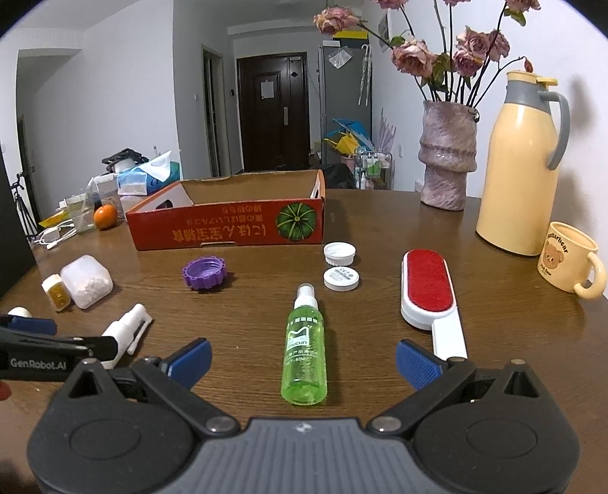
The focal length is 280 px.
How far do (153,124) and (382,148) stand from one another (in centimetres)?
228.3

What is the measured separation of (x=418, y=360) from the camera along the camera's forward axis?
110 mm

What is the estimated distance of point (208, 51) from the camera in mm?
2698

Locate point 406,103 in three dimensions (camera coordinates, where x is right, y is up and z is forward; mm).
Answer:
(653, 1110, 1504)

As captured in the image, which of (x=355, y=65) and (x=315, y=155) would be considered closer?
(x=355, y=65)

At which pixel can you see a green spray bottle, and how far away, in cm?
(306,355), 19.6 cm

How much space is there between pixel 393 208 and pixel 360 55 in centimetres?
279.3

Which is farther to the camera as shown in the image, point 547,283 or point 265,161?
point 265,161

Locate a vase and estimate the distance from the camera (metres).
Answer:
(448,156), 0.493 metres

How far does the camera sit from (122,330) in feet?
0.752

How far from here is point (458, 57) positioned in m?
0.326

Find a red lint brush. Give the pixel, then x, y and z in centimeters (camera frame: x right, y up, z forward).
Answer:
[429, 296], at (11.9, -2.1, 25.3)

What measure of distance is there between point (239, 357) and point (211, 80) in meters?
4.260

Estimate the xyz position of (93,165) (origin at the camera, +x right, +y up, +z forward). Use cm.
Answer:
(-251.6, 130.0, 246.8)

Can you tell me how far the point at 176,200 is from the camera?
0.559 m

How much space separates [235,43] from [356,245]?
197.96 inches

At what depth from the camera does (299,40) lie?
3.416m

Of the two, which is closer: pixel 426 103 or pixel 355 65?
pixel 426 103

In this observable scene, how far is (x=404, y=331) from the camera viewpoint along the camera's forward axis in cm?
25.6

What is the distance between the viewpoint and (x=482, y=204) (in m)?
0.429
